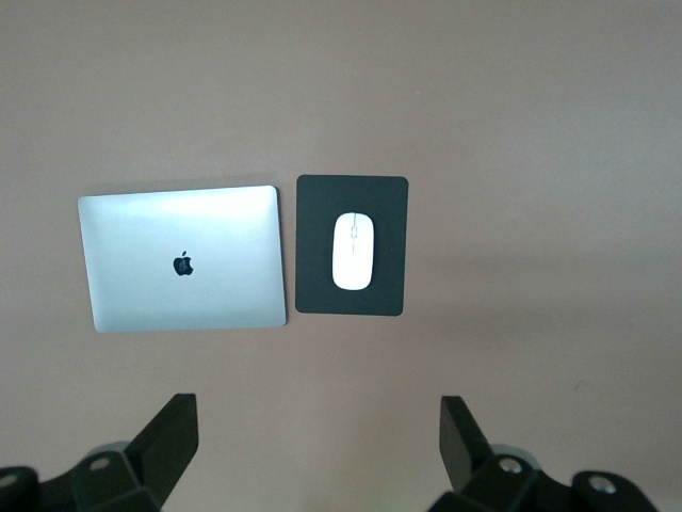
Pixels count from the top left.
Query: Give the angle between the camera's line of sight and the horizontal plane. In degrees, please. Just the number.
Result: 83
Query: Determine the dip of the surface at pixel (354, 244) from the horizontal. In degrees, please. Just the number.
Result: 5
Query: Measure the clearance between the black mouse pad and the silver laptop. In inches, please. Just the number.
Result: 0.6
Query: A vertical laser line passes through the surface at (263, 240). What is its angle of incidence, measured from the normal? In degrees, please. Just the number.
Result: 1
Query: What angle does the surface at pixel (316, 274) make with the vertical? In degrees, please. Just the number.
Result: 90
